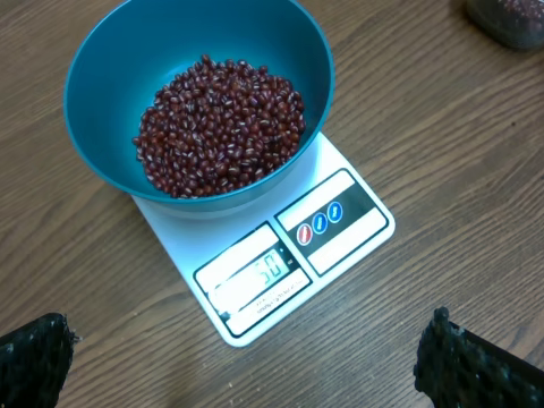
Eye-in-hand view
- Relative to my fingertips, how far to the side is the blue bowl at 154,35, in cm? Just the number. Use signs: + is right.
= -7.2
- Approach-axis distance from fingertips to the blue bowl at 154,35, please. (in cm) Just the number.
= 23.2
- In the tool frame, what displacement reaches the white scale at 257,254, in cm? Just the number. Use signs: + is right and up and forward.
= 0.6, -7.8, 15.4
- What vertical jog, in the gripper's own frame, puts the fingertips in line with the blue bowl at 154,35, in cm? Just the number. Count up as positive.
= 6.5
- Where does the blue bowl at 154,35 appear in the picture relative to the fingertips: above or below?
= Above
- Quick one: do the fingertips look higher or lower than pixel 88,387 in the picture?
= Higher
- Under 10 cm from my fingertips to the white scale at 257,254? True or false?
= False
